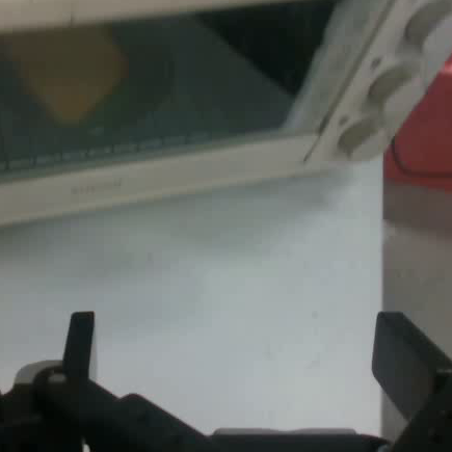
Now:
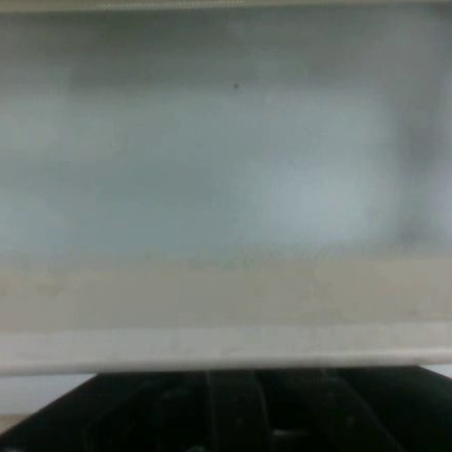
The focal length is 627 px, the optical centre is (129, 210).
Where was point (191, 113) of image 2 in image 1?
[135, 261]
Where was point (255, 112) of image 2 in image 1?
[174, 254]
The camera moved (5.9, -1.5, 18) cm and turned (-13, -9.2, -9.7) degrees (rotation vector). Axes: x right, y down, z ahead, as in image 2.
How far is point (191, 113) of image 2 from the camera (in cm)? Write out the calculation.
Match in image 1: (135, 261)
Lens distortion: small
Without the rotation = (135, 261) rotated by (13, 9.2, 9.7) degrees = (240, 127)
Parallax in x = 240 - 191 = 49 px
Pixels from centre = 240 - 129 = 111 px
Depth = (focal length * move right - pixels from centre * move ahead) / parallax = (627 * 5.9 - 111 * 18) / 49 = (3699.3 - 1998) / 49 = 1701.3 / 49 = 34.7 cm
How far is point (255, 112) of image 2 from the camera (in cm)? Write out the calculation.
Match in image 1: (174, 254)
Lens distortion: small
Without the rotation = (174, 254) rotated by (13, 9.2, 9.7) degrees = (282, 127)
Parallax in x = 282 - 255 = 27 px
Pixels from centre = 282 - 129 = 153 px
Depth = (focal length * move right - pixels from centre * move ahead) / parallax = (627 * 5.9 - 153 * 18) / 27 = (3699.3 - 2754) / 27 = 945.3 / 27 = 35.0 cm
